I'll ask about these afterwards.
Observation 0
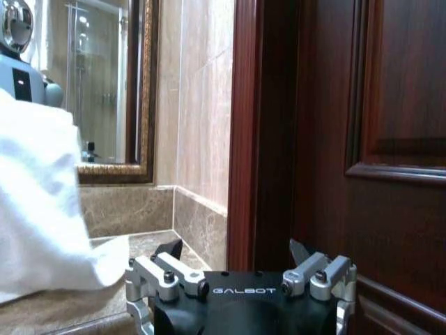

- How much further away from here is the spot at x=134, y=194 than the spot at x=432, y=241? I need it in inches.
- 17 in
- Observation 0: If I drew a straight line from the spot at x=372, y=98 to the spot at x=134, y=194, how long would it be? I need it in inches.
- 26 in
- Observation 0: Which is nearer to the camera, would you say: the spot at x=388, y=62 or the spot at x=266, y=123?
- the spot at x=388, y=62
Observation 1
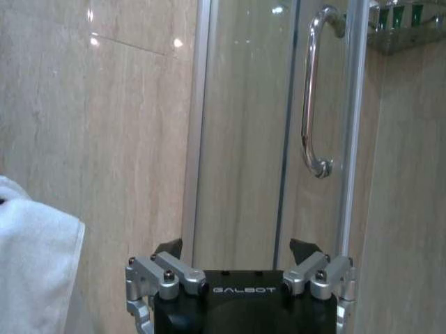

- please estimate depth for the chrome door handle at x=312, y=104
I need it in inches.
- 11 in
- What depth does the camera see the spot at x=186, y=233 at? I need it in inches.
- 26 in
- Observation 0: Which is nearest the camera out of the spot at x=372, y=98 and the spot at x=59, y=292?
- the spot at x=372, y=98
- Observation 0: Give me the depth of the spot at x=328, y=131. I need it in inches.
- 16 in
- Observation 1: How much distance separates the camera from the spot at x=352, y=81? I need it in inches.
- 11 in
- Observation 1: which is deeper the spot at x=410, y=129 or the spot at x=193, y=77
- the spot at x=410, y=129
